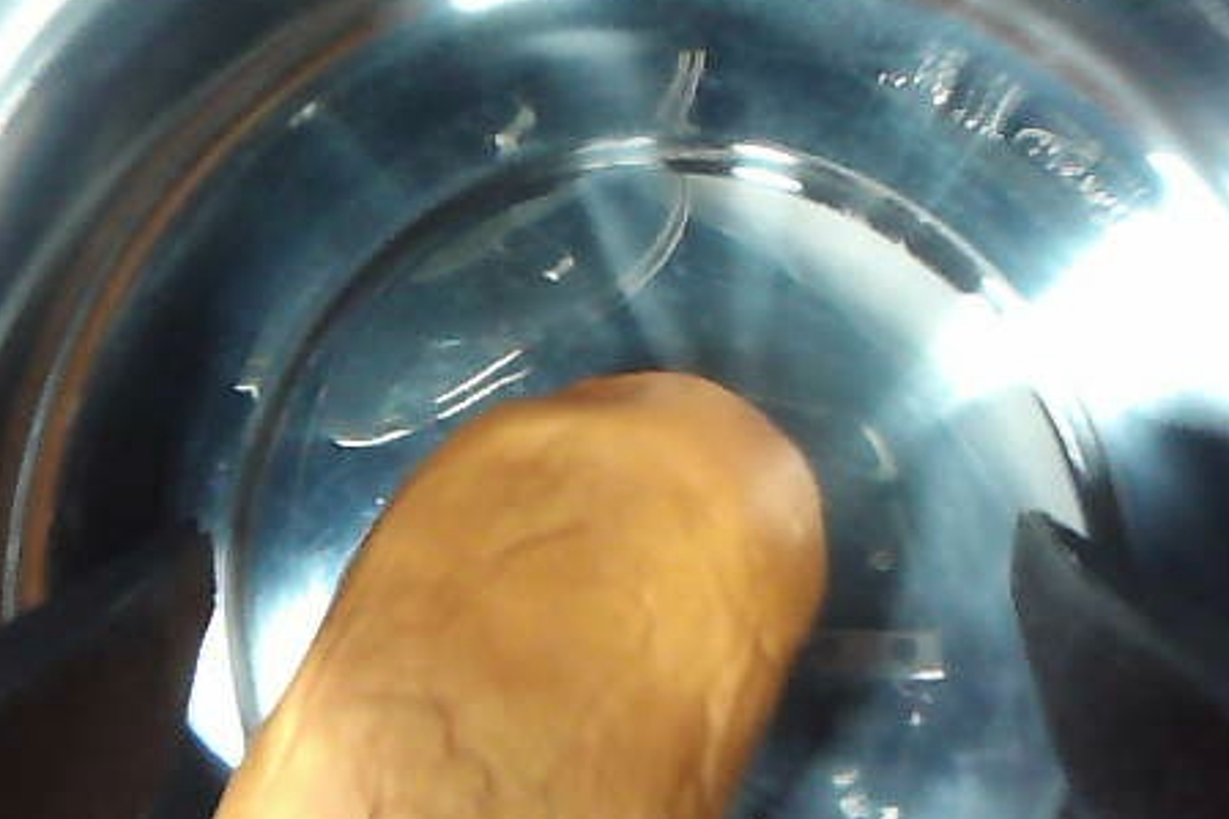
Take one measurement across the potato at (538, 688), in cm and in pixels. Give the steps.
Physical size ≈ 4.5 cm
Edges: (337, 600), (738, 775)
Size in pixels = sqrt((738 - 337)^2 + (775 - 600)^2) = 438 px
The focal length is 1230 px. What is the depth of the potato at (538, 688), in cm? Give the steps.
Depth = focal length * physical size / size in pixels = 1230 * 4.5 / 438 = 12.6 cm
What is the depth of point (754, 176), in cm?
19.4
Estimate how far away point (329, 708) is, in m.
0.121
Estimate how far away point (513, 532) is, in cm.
12.3
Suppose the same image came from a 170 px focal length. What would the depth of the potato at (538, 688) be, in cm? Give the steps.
Depth = focal length * physical size / size in pixels = 170 * 4.5 / 438 = 1.7 cm
